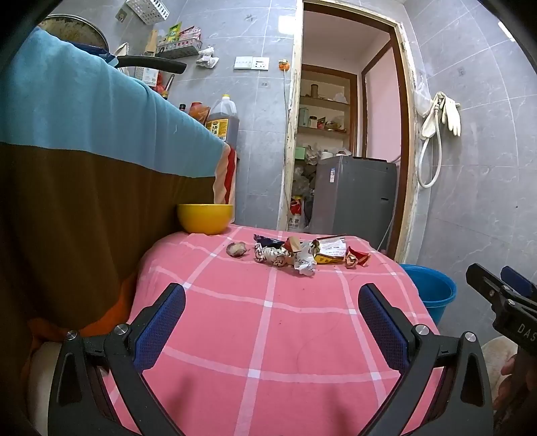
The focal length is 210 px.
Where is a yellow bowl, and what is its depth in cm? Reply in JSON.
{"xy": [196, 218], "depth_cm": 41.2}
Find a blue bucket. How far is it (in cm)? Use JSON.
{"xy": [437, 289], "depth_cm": 45.4}
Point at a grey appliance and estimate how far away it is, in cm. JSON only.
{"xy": [355, 189], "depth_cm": 127.9}
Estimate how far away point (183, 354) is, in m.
0.141
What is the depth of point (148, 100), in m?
0.173
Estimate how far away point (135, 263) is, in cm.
26.3
